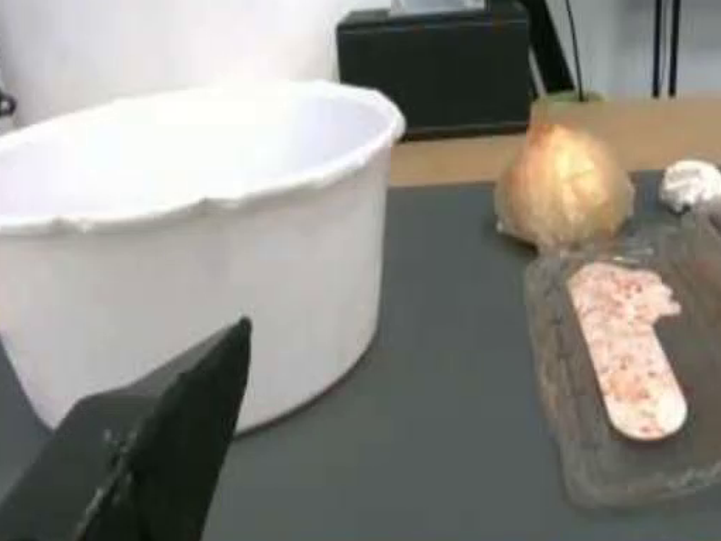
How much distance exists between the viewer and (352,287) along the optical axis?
1.108 ft

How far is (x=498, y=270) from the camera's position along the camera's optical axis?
0.444 metres

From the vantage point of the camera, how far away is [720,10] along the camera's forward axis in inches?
113.86

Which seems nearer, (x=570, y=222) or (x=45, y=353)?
(x=45, y=353)

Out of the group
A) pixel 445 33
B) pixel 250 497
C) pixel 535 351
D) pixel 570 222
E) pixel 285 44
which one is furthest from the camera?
pixel 285 44

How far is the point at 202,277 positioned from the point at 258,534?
0.264 feet

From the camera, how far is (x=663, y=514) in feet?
0.809

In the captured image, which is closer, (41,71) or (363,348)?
(363,348)

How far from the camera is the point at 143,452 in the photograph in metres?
0.093

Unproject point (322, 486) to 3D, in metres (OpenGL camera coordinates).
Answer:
(-0.016, -0.069, -0.292)

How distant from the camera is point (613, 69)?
2.976 m

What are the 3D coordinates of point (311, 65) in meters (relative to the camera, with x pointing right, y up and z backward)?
(-0.056, 0.186, -0.880)

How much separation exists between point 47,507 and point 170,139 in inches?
15.73

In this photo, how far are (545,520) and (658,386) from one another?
3.35 inches

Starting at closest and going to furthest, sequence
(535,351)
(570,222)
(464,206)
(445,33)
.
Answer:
1. (535,351)
2. (570,222)
3. (464,206)
4. (445,33)

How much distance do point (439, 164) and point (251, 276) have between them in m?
0.402

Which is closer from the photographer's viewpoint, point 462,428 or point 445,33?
point 462,428

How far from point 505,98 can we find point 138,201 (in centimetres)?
40.2

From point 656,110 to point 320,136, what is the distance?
19.11 inches

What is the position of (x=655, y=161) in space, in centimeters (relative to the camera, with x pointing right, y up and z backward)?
(26.7, 7.5, -60.3)

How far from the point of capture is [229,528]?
0.914ft

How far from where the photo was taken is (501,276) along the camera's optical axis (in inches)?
17.16

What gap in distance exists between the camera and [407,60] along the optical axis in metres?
0.722
